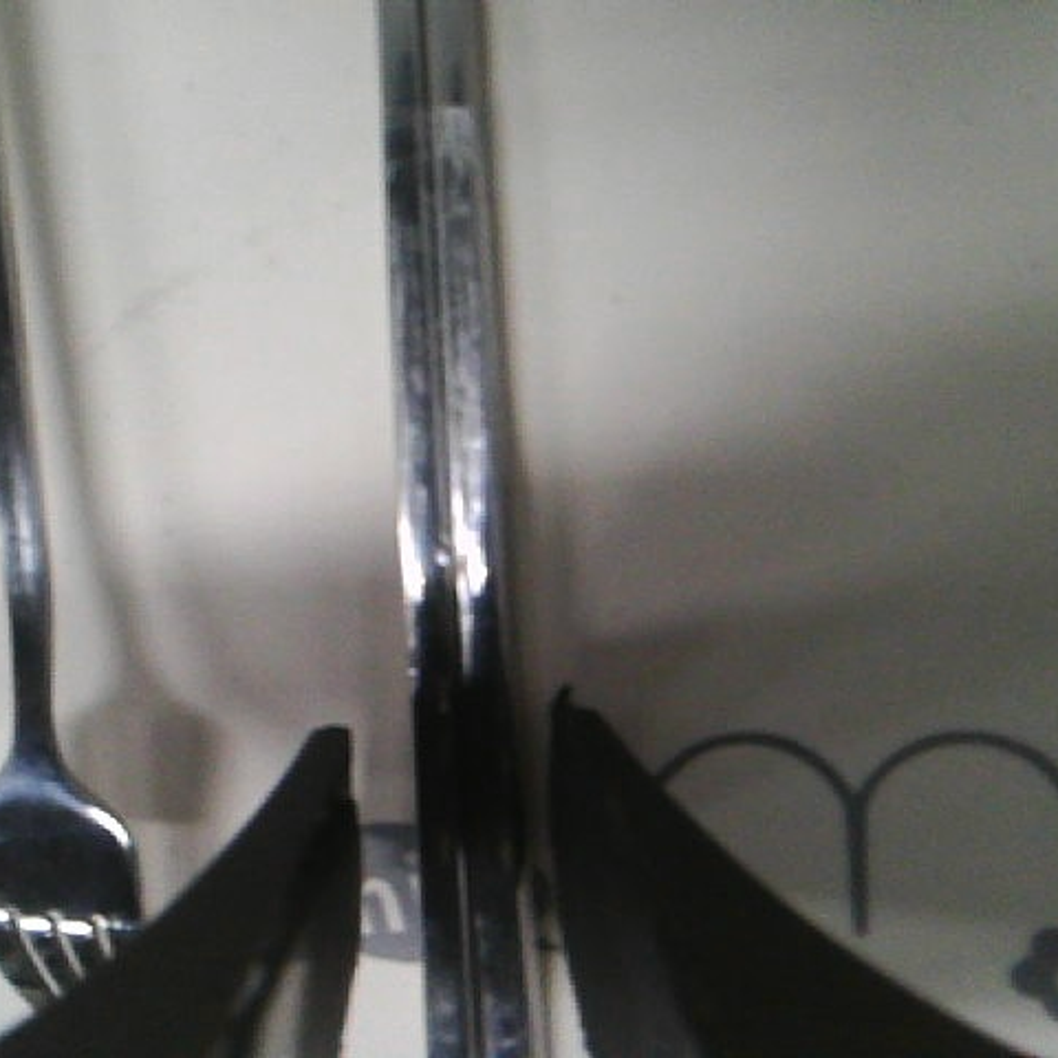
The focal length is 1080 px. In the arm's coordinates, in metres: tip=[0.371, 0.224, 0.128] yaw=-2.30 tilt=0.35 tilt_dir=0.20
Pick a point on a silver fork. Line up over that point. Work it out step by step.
Silver fork: pixel (45, 860)
Spot straight below the gripper: (481, 778)
Offset right in the picture ≈ -0.049 m
Offset up in the picture ≈ -0.009 m
Picture right, in the arm's axes = (cos(yaw), sin(yaw)) = (cos(-2.30), sin(-2.30)) = (-0.666, -0.746)
Picture up, in the arm's axes = (-sin(yaw), cos(yaw)) = (0.746, -0.666)
Move = offset right × picture right + offset up × picture up = -0.049 × (-0.666, -0.746) + (-0.009) × (0.746, -0.666) = (0.026, 0.043) m
New position = tip + move = (0.371, 0.224) + (0.026, 0.043) = (0.397, 0.267) m
Length of the move = √(0.026² + 0.043²) = 0.050 m
Lined up before moving (within 0.02 m)? 0.050 ≥ 0.02, so no
